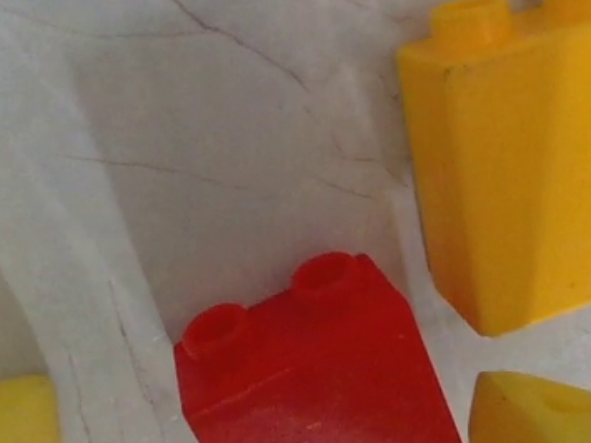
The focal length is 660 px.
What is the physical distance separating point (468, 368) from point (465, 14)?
60 mm

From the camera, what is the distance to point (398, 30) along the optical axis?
0.283 feet

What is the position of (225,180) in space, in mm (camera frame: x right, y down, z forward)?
(-9, -6, 88)

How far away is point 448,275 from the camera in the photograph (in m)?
0.094

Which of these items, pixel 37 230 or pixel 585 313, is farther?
pixel 585 313

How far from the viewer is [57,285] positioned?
0.286 ft

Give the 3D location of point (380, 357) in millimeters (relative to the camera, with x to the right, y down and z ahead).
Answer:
(11, 17, 86)

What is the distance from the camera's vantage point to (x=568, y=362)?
116mm

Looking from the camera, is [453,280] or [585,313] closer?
[453,280]

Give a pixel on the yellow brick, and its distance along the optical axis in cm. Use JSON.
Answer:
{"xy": [551, 159], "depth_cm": 8.2}

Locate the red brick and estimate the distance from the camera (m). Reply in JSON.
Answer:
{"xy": [318, 418], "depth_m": 0.086}

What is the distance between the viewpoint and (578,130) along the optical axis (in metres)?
0.081

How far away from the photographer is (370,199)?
94 millimetres

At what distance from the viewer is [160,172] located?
0.279ft

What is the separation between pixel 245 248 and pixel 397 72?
32 mm

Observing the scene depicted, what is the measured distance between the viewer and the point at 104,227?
86 millimetres

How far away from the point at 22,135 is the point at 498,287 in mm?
63
